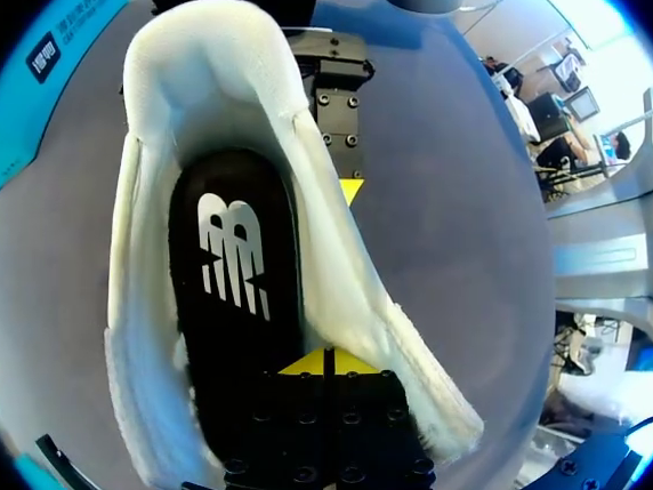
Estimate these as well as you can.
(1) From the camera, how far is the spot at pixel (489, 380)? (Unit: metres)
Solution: 0.178 m or so.
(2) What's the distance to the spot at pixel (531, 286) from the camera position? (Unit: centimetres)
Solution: 21.4 cm or so.
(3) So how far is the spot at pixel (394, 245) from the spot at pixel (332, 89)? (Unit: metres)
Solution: Somewhere around 0.111 m.
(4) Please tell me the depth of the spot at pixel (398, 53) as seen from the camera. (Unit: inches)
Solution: Roughly 8.3 in.
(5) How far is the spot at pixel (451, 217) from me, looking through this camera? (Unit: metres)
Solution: Close to 0.187 m.
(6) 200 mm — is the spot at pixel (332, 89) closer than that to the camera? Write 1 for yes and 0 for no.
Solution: 1
